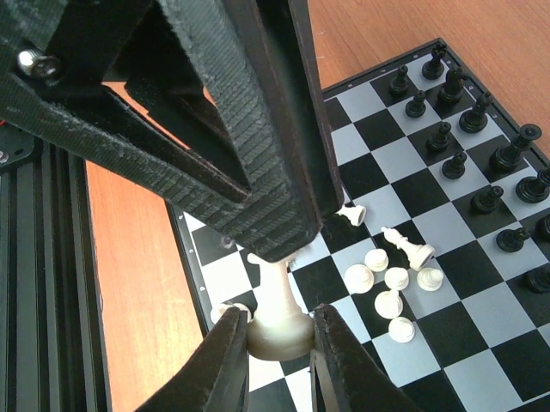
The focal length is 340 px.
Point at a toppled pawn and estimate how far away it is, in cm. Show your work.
Position in the image: (510, 239)
Edges: (496, 242), (527, 238)
Size in pixels = sqrt((527 - 496)^2 + (242 - 238)^2) = 31 px
Actual size ≈ 2.0 cm
Depth = focal length * actual size / size in pixels = 340 * 2.0 / 31 = 21.9 cm
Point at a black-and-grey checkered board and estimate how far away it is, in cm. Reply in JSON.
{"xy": [476, 355], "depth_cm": 20.8}
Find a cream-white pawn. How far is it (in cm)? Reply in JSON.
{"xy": [428, 278], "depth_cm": 21.7}
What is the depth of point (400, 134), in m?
0.271
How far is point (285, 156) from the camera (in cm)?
6.4
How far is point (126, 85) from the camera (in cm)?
11.1
